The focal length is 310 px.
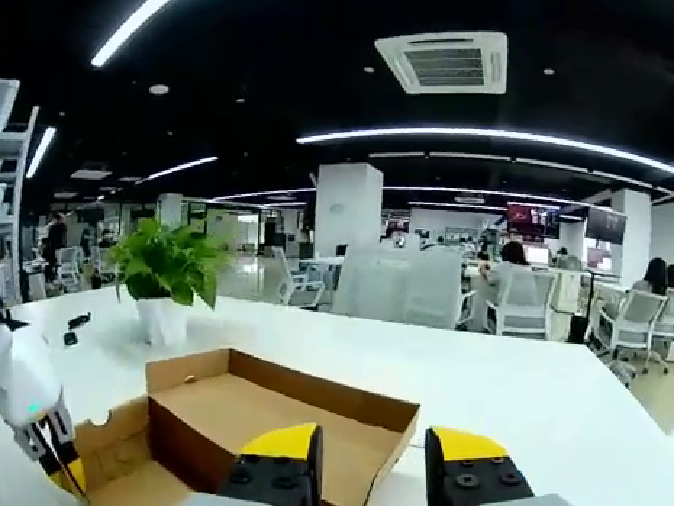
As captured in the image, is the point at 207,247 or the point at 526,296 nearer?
the point at 207,247

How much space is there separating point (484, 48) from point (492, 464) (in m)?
2.437

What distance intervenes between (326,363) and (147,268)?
48.4cm

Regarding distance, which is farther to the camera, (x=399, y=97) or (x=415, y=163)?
(x=415, y=163)

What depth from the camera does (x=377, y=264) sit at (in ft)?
3.694

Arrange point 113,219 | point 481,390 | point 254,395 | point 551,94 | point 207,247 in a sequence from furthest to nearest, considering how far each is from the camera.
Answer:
point 113,219 → point 551,94 → point 207,247 → point 481,390 → point 254,395

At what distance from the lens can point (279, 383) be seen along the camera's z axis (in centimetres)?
38.2

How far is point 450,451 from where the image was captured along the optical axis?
0.077 metres

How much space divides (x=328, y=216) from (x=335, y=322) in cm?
421.2

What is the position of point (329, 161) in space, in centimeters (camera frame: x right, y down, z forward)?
(-14.4, -162.4, 526.5)

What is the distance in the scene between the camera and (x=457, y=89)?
234.7cm

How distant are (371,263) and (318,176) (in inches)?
168.71

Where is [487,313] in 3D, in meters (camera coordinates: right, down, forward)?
(1.289, 0.500, 2.355)

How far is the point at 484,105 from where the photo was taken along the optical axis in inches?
103.84

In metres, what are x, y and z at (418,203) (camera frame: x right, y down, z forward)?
(1.333, -0.839, 4.928)

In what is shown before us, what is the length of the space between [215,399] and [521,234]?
10.821ft

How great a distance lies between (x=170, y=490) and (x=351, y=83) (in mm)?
3153

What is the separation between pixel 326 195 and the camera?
16.789ft

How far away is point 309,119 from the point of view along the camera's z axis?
3.588m

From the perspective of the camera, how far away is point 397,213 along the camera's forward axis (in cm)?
507.1

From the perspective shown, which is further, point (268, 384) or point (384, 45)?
point (384, 45)

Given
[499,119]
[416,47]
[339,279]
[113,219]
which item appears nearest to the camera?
[339,279]

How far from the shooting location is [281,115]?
11.349ft
